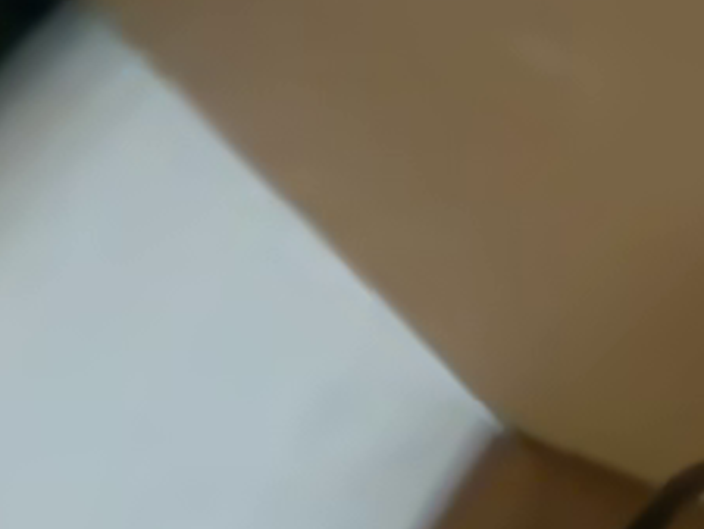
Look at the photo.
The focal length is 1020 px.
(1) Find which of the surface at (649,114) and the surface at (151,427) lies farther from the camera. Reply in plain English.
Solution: The surface at (151,427) is more distant.
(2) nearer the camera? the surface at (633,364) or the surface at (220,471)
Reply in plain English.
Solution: That's the surface at (633,364).
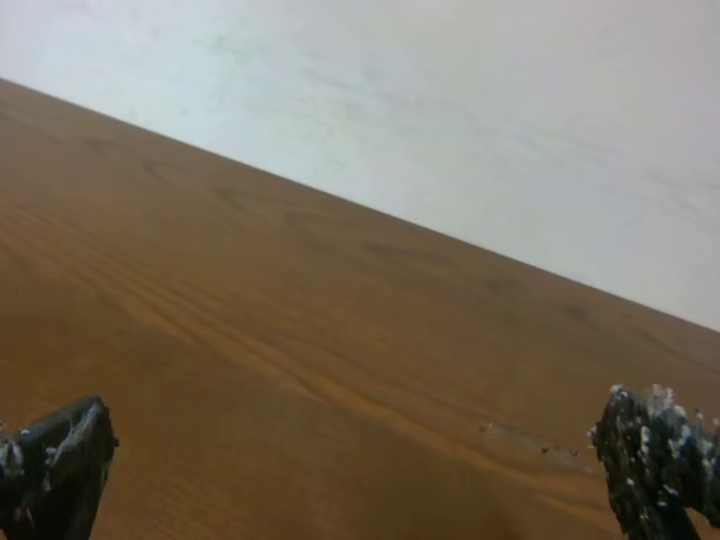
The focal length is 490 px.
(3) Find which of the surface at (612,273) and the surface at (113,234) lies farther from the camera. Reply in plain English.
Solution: The surface at (612,273) is more distant.
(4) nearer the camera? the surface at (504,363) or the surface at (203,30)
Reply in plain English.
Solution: That's the surface at (504,363).
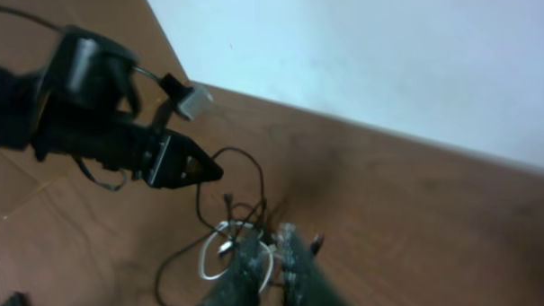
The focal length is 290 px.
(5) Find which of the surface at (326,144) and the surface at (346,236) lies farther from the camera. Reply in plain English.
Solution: The surface at (326,144) is more distant.
